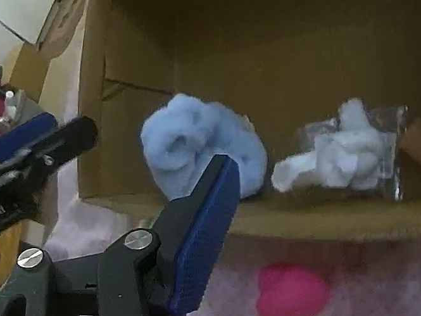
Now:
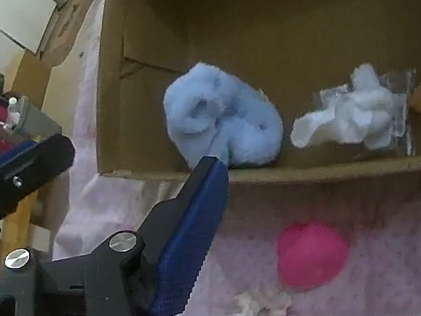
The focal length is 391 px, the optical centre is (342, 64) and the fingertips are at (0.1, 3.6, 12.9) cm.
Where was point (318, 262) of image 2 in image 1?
[298, 304]
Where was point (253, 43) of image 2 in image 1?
[240, 66]
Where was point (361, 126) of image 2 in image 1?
[345, 171]
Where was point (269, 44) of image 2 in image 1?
[256, 68]
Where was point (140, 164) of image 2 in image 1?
[121, 193]
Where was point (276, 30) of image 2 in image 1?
[264, 53]
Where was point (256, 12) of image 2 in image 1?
[244, 32]
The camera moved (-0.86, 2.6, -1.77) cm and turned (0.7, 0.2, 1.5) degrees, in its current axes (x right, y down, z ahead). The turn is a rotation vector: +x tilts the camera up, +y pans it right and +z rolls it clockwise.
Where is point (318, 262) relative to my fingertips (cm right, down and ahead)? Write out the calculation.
Same point in image 1: (298, 304)
Lens distortion: too large to triangulate
Depth by eye ≈ 21.0 cm
Right of the camera ≈ -1.4 cm
Down from the camera ≈ 11.7 cm
Offset = (right, down, depth) - fingertips = (-1.4, 11.7, 21.0) - (0.1, 3.6, 12.9) = (-1.5, 8.1, 8.1) cm
Between the fingers? no
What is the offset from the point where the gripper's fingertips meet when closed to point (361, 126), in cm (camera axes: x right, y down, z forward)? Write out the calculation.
Same point in image 1: (345, 171)
Lens distortion: small
With the camera's turn undone = (345, 171) rotated by (-0.7, -0.2, -1.5) degrees = (347, 176)
Disparity in y = 176 - 126 = 50 px
Pixels from centre = 176 - 64 = 112 px
Depth = (focal length * move down - pixels from centre * move ahead) / disparity = (391 * 2.6 - 112 * (-1.77)) / 50 = (1016.6 - (-198.24)) / 50 = 1214.84 / 50 = 24.3 cm
Right of the camera = (x - centre x) * depth / focal length = (361 - 342) * 24.3 / 391 = 1.2 cm
Down from the camera = (y - centre y) * depth / focal length = (126 - 64) * 24.3 / 391 = 3.9 cm
Offset = (right, down, depth) - fingertips = (1.2, 3.9, 24.3) - (0.1, 3.6, 12.9) = (1.1, 0.3, 11.4) cm
Between the fingers? no
